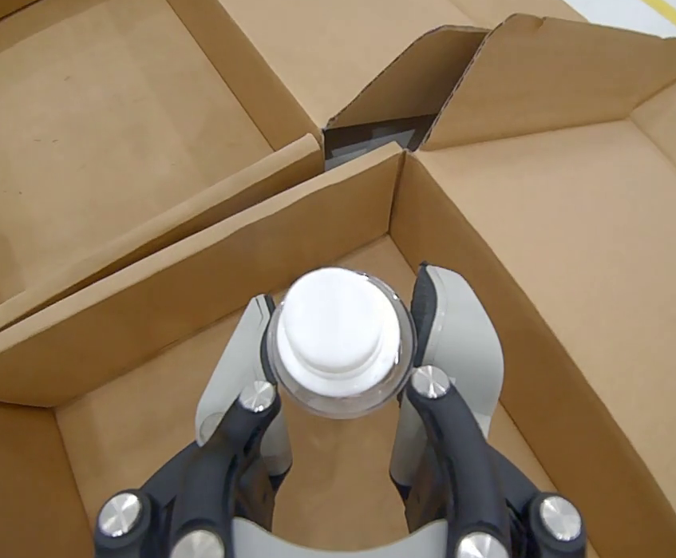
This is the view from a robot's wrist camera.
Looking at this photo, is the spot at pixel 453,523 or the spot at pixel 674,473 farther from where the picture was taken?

the spot at pixel 674,473

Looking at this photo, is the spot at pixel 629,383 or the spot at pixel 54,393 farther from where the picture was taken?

the spot at pixel 54,393

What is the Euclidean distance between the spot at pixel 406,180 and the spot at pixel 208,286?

approximately 10 cm

